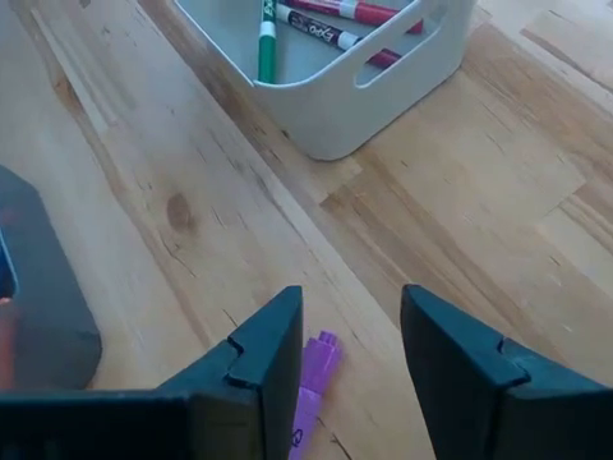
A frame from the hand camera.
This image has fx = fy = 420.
> Would you agree or disagree that, from the camera's view, the green-capped white marker at (267, 21) is not on the gripper's left?
disagree
> From the camera's view, does the green-capped white marker at (267, 21) add to the count of things on the gripper's right side?
no
